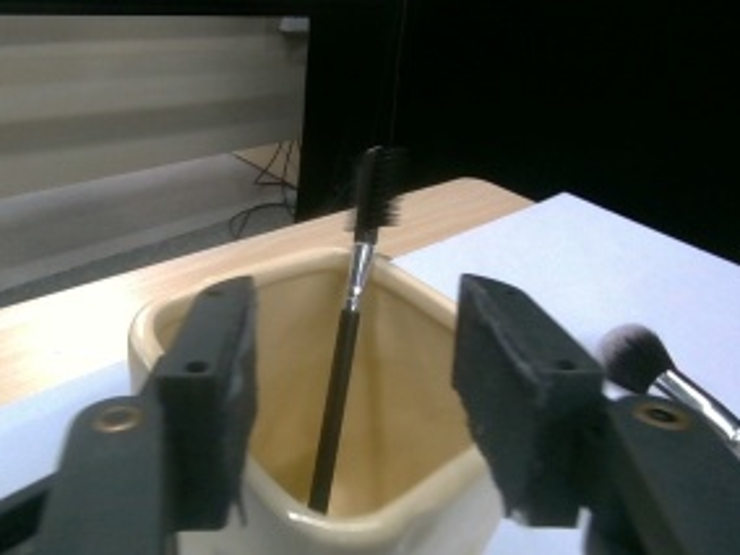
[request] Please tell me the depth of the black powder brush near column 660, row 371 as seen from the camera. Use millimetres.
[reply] 313 mm
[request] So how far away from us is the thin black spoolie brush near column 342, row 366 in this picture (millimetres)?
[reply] 159 mm
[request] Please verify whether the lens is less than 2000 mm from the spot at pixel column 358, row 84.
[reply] Yes
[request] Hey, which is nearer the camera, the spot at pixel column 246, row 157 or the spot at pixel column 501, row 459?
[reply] The spot at pixel column 501, row 459
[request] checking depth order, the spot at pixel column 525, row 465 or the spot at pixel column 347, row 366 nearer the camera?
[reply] The spot at pixel column 525, row 465
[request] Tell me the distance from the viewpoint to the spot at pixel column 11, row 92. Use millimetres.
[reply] 1133 mm
